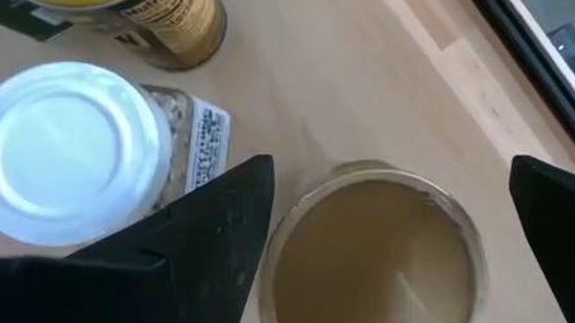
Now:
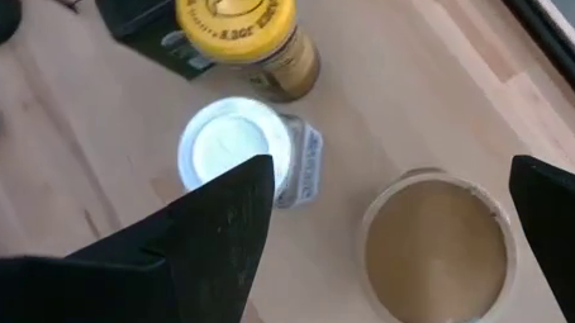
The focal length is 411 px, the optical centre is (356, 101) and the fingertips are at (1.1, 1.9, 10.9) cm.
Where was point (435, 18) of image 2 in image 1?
out of view
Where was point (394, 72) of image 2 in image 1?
[321, 35]
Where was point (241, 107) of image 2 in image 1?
[73, 76]
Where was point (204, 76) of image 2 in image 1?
[61, 36]
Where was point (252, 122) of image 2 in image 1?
[93, 99]
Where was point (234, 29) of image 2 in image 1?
out of view
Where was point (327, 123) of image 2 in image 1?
[236, 100]
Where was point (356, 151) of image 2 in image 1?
[276, 136]
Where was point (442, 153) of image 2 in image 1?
[381, 140]
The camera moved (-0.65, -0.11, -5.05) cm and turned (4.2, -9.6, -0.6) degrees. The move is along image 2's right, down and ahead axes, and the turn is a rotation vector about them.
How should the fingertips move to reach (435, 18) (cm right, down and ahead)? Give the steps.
In image 1: out of view, so can't triangulate
Depth by eye ~ 27.6 cm
Right of the camera = (x - centre x) * depth / focal length = (435 - 356) * 27.6 / 411 = 5.3 cm
Down from the camera = (y - centre y) * depth / focal length = (18 - 101) * 27.6 / 411 = -5.6 cm
Offset = (right, down, depth) - fingertips = (5.3, -5.6, 27.6) - (1.1, 1.9, 10.9) = (4.2, -7.5, 16.7) cm
Between the fingers? no
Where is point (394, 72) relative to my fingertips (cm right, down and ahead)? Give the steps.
In image 1: (321, 35)
Lens distortion: small
Without the rotation = (321, 35) rotated by (-4.2, 9.6, 0.6) degrees = (391, 66)
Disparity in y = 66 - 72 = -6 px, too small to triangulate
Depth by eye ~ 27.0 cm
Right of the camera = (x - centre x) * depth / focal length = (394 - 356) * 27.0 / 411 = 2.5 cm
Down from the camera = (y - centre y) * depth / focal length = (72 - 101) * 27.0 / 411 = -1.9 cm
Offset = (right, down, depth) - fingertips = (2.5, -1.9, 27.0) - (1.1, 1.9, 10.9) = (1.4, -3.8, 16.1) cm
Between the fingers? no
